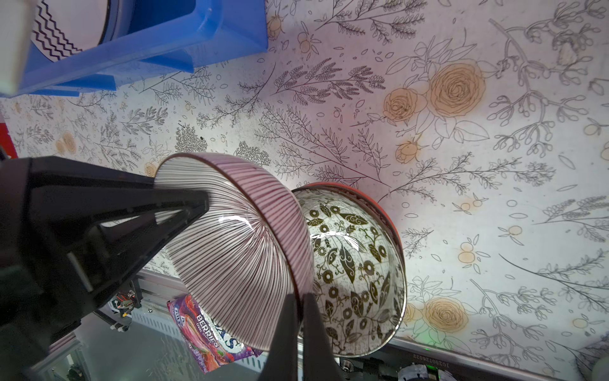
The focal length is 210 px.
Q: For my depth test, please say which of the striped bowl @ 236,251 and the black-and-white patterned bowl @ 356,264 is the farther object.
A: the black-and-white patterned bowl
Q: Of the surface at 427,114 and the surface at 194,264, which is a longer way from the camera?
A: the surface at 427,114
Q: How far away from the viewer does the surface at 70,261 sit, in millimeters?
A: 98 millimetres
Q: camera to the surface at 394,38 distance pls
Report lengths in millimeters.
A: 180 millimetres
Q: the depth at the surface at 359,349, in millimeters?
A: 147 millimetres
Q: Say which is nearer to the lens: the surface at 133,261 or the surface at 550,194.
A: the surface at 133,261
